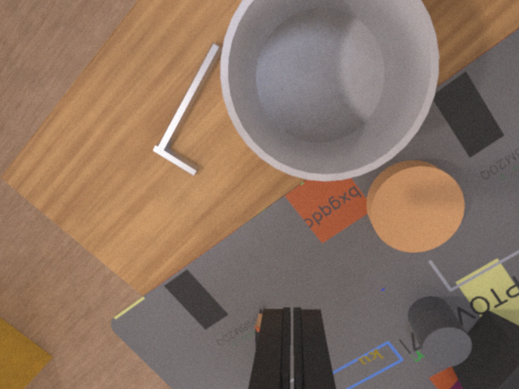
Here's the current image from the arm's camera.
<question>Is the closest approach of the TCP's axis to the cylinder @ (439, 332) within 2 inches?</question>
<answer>no</answer>
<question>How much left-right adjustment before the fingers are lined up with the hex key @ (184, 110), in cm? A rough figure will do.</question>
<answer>7 centimeters to the left</answer>
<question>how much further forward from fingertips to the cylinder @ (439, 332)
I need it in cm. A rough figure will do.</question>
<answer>about 9 centimeters</answer>
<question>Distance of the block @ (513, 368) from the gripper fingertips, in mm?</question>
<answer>about 183 millimeters</answer>
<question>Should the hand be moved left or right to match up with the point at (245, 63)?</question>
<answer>left</answer>
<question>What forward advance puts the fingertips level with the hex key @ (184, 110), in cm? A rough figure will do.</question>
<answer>about 13 centimeters</answer>
